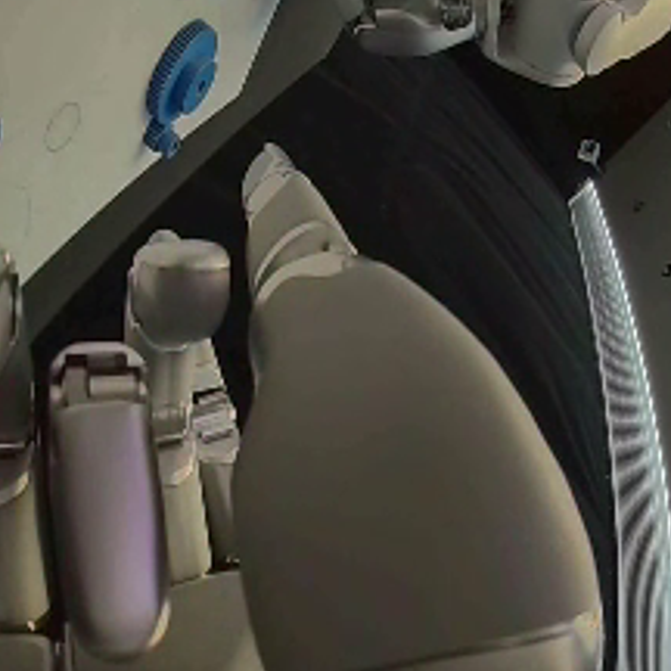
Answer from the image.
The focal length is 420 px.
[request] Looking at this photo, what's the depth of the surface at [82, 116], in inches?
[reply] About 6.6 inches
[request] Depth-wise, the surface at [69, 38] or the surface at [35, 268]: which comes first?
[reply] The surface at [69, 38]
[request] Which lies at the greater depth: the surface at [73, 60] or the surface at [501, 290]?
[reply] The surface at [501, 290]
[request] How far off is the surface at [548, 305] from whoever took this picture, in inches?
[reply] About 66.7 inches
[request] Is the surface at [442, 194] less than 30 inches away from where the picture was taken? Yes or no?
[reply] No
[request] Measure the straight-line distance from the surface at [501, 290] to the surface at [69, 38]. (in inches)
[reply] About 61.2 inches
[request] Roughly how far is the surface at [82, 116] from the surface at [442, 194] in the actual scene, in inches?
[reply] About 58.3 inches
